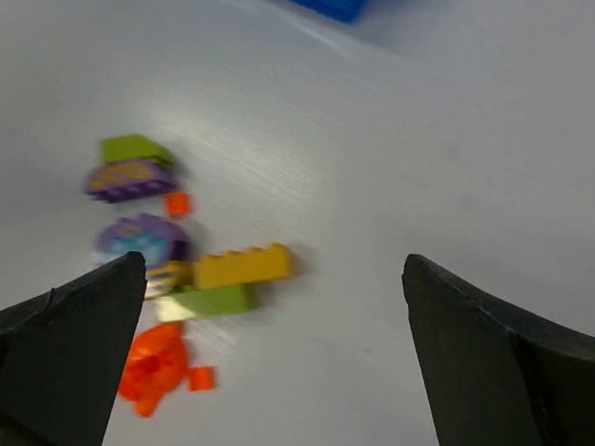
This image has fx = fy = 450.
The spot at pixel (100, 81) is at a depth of 38.0 cm.
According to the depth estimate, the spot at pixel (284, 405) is 32.1 cm from the camera.
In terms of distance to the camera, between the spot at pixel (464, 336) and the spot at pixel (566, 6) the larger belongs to the spot at pixel (566, 6).
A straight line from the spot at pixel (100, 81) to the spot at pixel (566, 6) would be 37.0 cm long.
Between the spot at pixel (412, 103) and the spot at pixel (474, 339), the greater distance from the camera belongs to the spot at pixel (412, 103).
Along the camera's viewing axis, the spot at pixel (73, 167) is 37.4 cm out.
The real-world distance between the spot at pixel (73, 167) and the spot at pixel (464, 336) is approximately 36.4 cm.
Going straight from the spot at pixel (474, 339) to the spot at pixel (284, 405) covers 25.5 cm.
